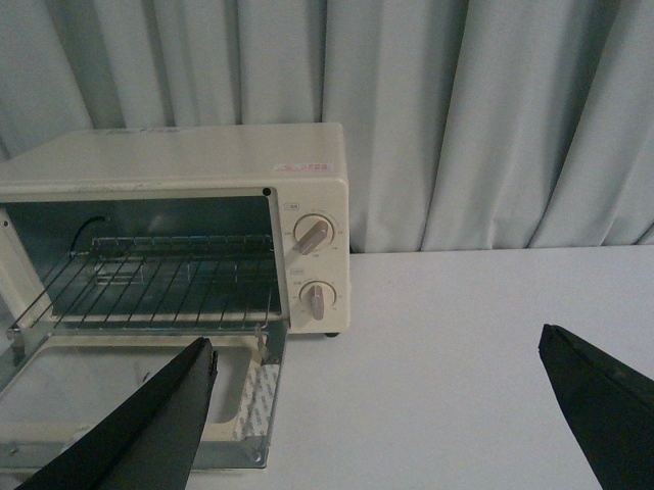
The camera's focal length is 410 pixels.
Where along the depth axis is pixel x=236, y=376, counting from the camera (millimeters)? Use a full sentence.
The estimated depth of pixel x=236, y=376 from the camera is 426 mm.

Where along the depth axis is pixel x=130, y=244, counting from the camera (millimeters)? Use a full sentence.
The estimated depth of pixel x=130, y=244 from the camera is 544 mm.

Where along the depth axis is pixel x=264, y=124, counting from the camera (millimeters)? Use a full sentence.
The estimated depth of pixel x=264, y=124 from the camera is 517 mm.

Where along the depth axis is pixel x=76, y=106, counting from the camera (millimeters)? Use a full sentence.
The estimated depth of pixel x=76, y=106 from the camera is 505 mm.

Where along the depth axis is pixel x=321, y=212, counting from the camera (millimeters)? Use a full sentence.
The estimated depth of pixel x=321, y=212 from the camera is 362 mm.

